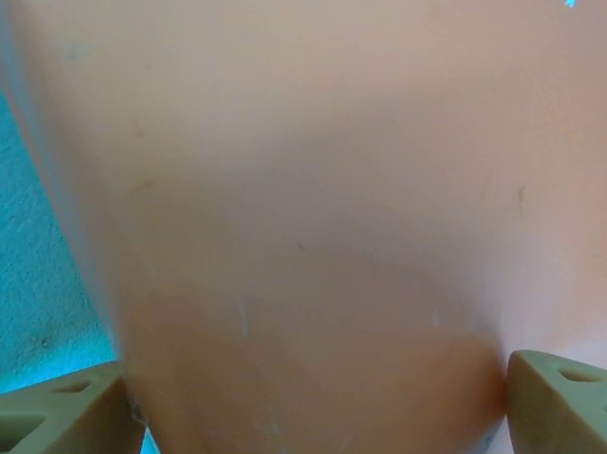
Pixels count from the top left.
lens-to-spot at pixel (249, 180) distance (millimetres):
78
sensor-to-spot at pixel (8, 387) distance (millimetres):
106
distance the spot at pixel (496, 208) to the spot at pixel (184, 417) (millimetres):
71
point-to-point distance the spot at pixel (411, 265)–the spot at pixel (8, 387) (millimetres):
88
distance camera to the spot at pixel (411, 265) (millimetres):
91
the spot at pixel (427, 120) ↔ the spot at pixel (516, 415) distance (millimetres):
57
